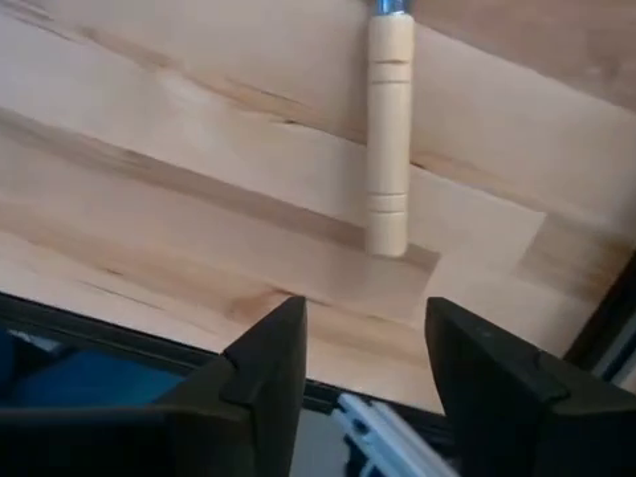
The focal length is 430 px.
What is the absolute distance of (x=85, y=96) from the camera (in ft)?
0.610

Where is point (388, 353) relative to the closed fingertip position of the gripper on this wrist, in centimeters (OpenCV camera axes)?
(2.5, 4.5, 12.8)

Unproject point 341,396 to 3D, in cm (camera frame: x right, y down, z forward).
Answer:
(1.4, 9.1, 24.6)

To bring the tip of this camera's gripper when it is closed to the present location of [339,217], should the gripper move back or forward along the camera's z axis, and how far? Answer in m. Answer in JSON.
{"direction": "forward", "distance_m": 0.094}

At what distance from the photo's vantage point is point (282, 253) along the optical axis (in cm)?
21.3

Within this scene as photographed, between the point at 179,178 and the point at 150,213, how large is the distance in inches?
0.97

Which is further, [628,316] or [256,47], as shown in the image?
[628,316]

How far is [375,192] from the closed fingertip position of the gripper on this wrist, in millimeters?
89

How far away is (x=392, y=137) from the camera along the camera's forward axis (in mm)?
178

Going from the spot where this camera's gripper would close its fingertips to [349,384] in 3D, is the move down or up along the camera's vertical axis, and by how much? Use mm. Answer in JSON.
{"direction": "down", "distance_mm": 66}

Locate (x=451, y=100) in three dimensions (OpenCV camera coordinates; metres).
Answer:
(0.056, -0.058, 0.178)

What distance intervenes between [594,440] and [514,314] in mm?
188

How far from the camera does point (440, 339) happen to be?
9.3 centimetres

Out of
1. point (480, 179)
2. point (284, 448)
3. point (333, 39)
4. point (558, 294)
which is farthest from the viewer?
point (558, 294)

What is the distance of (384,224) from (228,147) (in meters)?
0.077

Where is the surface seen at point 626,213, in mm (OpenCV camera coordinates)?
(145, -12, 195)

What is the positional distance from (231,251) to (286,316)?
127 mm

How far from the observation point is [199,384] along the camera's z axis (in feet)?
0.209

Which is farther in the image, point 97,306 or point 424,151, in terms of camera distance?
point 97,306

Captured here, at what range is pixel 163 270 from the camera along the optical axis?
8.69 inches

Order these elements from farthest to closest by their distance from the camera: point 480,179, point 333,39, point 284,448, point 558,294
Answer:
point 558,294, point 480,179, point 333,39, point 284,448

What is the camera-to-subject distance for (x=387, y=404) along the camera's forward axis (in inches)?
9.65

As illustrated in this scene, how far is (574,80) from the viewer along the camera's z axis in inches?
6.76

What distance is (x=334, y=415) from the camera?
0.249m

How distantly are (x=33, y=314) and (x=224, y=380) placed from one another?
0.219 m

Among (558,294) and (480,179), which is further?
(558,294)

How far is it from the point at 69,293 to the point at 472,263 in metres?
0.209
